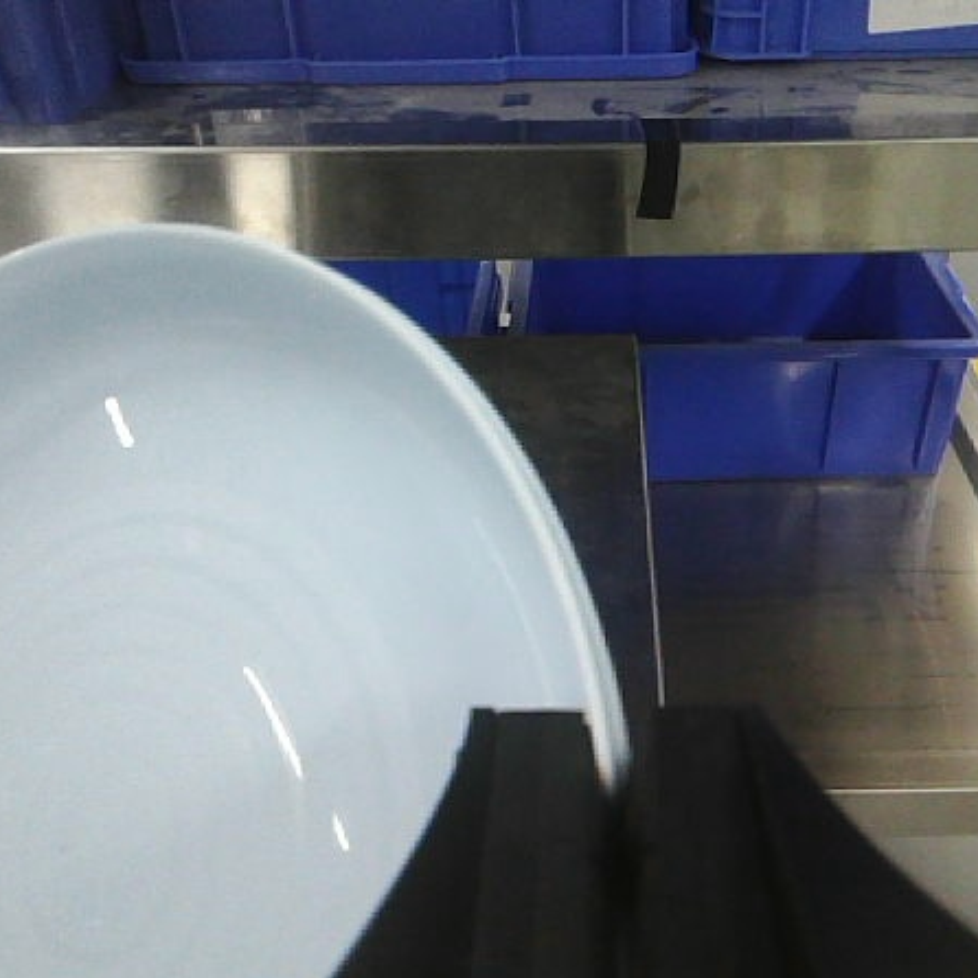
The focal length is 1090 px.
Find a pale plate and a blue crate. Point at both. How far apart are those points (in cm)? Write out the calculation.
Pale plate: pixel (233, 542), depth ≈ 16.4 cm
Blue crate: pixel (224, 42), depth ≈ 66.4 cm
Offset in the image plane ≈ 32.7 cm
Depth offset = 66.4 - 16.4 = 50.0 cm
Total distance = sqrt(offset in the image plane^2 + depth offset^2) = sqrt(32.7^2 + 50.0^2) = 59.7 cm
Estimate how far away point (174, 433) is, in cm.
16.6
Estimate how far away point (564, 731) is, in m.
0.107
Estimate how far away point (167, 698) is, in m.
0.161
